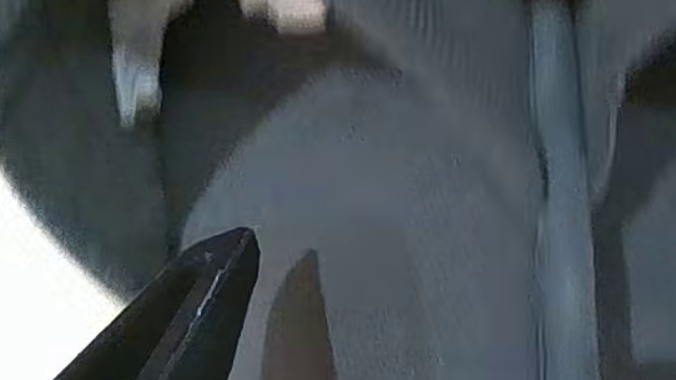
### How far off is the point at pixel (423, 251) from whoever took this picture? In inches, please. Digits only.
5.4

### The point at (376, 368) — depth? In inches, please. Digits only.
5.2

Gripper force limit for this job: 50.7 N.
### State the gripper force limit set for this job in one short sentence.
The gripper force limit is 50.7 N.

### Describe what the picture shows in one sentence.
A blurry close-up shows a dark pointed gripper finger in front of a smooth grey surface, with a bright white area on the left and a blue-grey upright bar-like shape on the right.

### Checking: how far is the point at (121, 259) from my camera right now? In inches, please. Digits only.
5.6

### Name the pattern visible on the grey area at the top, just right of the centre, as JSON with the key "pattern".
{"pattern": "fine parallel lines"}

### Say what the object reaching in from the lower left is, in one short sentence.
It is a dark, pointed finger of the gripper.

